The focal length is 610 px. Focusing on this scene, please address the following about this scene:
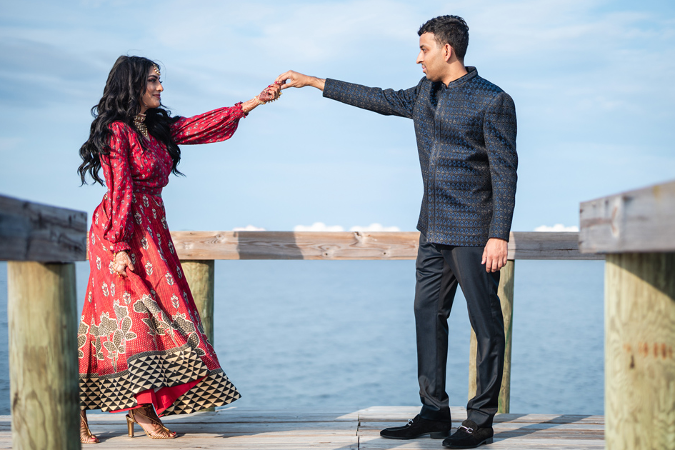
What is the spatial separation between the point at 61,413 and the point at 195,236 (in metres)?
1.74

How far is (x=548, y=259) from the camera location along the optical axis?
10.2ft

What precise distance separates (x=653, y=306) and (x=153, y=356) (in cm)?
191

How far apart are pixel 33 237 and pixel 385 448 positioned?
1632 millimetres

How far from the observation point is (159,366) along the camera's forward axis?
252 cm

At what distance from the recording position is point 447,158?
8.14ft

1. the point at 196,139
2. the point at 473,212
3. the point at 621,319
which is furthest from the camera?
the point at 196,139

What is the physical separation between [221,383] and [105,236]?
786 millimetres

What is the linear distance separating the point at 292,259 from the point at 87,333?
1.02 metres

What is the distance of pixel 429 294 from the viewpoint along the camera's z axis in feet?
8.54

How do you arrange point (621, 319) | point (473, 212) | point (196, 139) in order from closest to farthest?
point (621, 319), point (473, 212), point (196, 139)

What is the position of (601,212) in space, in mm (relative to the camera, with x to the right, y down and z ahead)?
(583, -28, 1356)

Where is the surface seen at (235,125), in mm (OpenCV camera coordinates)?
(-499, -487, 2998)

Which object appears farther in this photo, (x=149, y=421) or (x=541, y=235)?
(x=541, y=235)

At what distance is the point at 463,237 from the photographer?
2.46 metres

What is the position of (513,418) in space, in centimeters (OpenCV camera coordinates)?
(83, 92, 290)

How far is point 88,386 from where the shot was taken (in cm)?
255

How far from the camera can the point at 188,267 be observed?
315 cm

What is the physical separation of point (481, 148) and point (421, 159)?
1.00 feet

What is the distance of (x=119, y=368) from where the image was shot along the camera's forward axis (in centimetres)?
252

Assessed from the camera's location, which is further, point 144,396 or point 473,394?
point 473,394

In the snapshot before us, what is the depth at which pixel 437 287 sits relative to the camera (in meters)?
2.60

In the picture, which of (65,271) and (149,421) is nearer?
(65,271)
